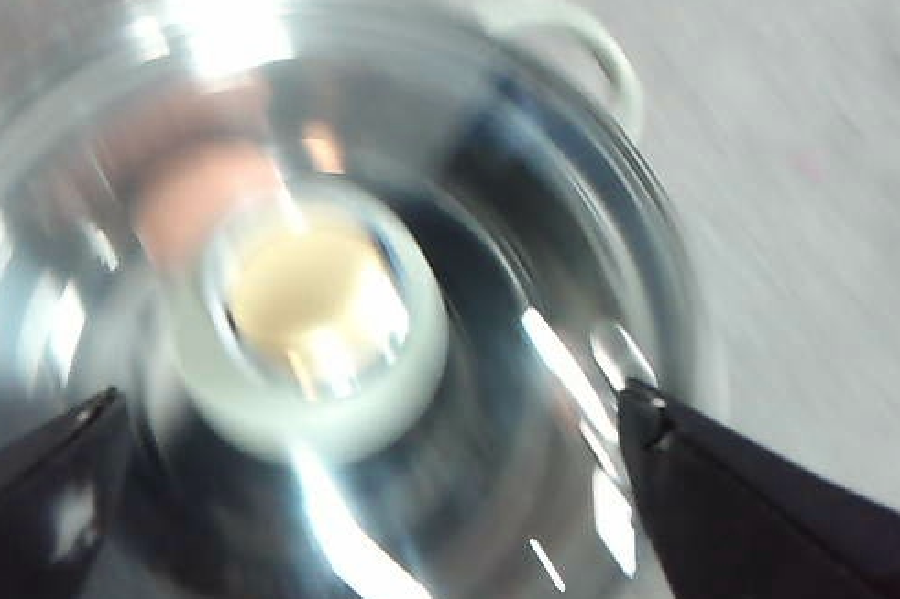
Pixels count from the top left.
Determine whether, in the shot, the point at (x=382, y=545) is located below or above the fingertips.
below
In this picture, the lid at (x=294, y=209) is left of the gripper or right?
left
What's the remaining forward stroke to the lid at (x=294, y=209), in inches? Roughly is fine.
4 inches
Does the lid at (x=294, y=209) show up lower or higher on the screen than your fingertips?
higher
